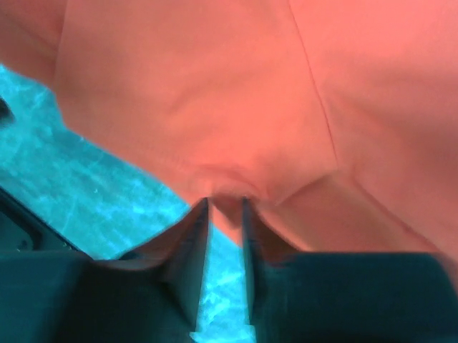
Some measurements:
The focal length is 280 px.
<question>If the camera had to face away from the sleeve seen at (31, 24), which way would it rotate, right or left?</question>
<answer>Right</answer>
<question>Moving sideways at a steady speed, the orange cloth seen at (312, 107) would exit the picture quickest by heading which way, left or right?</question>
<answer>Right</answer>
<question>With sorted(objs, key=lambda o: o.x), would the orange cloth seen at (312, 107) appear after or before a detection at the image's centre column?</question>
<answer>After</answer>
